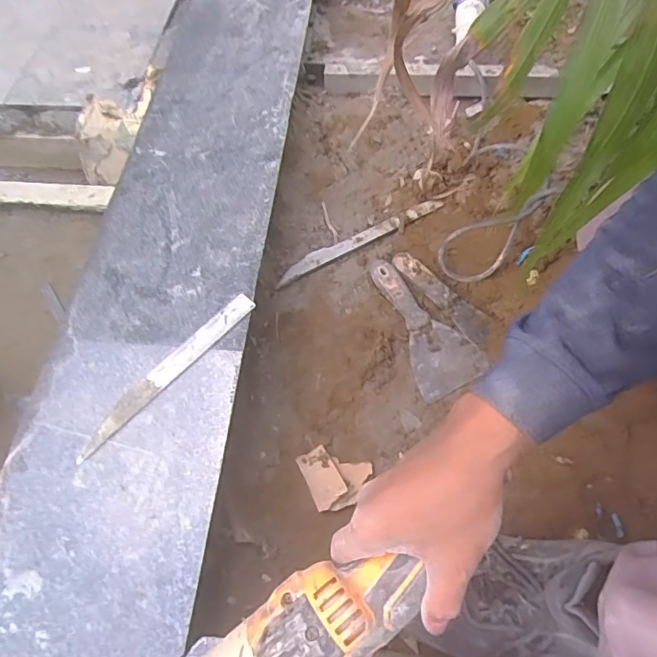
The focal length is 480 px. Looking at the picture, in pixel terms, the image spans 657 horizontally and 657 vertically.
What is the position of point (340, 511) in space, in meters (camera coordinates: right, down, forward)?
(0.013, 0.209, 0.550)

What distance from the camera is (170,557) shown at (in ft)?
1.38

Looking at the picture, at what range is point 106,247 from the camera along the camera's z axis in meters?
0.59

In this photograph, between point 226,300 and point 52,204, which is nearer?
point 226,300

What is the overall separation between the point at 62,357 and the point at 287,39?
591 millimetres

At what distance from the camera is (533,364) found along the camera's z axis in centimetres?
27.6

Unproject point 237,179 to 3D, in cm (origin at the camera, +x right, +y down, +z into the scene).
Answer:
(-11.9, -19.4, 62.9)

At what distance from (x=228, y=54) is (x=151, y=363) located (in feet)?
1.75

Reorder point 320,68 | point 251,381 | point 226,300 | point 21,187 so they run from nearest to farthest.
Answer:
point 226,300 → point 251,381 → point 320,68 → point 21,187

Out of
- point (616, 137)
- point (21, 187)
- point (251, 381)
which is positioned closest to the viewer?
point (616, 137)

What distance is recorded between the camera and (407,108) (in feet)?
2.65

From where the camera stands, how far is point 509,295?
0.64 m

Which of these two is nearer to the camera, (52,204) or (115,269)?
(115,269)

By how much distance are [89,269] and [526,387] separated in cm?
51.5

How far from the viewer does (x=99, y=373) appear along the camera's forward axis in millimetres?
510

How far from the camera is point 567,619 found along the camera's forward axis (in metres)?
0.35

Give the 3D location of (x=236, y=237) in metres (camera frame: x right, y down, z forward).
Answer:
(-0.111, -0.110, 0.583)

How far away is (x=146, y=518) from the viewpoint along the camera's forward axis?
437mm

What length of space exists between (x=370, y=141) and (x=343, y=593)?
0.65 m

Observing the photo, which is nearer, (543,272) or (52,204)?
(543,272)

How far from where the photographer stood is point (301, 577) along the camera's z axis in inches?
12.30

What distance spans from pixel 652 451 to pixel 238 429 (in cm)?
46.6

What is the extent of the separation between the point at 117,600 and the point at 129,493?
87 mm
